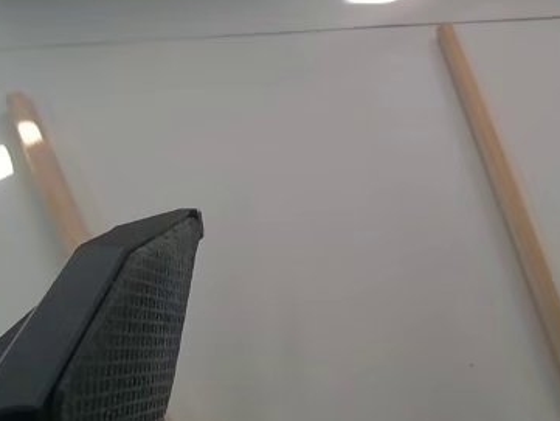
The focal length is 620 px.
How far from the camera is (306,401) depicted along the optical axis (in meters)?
0.158

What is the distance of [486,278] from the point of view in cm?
17.8

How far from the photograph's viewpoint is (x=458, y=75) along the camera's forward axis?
0.242 metres

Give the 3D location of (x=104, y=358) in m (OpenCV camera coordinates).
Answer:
(-0.019, 0.016, 0.069)

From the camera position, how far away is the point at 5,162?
23.4 cm

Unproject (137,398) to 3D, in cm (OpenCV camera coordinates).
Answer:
(-1.7, 2.3, 7.7)

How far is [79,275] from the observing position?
7.4 centimetres

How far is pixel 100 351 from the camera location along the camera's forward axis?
6.8 centimetres

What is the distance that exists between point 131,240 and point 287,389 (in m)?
0.092

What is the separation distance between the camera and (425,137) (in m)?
0.221

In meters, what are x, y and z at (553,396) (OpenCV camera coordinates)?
(0.070, 0.048, 0.151)

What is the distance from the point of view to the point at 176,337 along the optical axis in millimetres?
93

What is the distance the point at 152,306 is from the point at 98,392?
0.017m

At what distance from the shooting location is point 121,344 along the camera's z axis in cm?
7.3
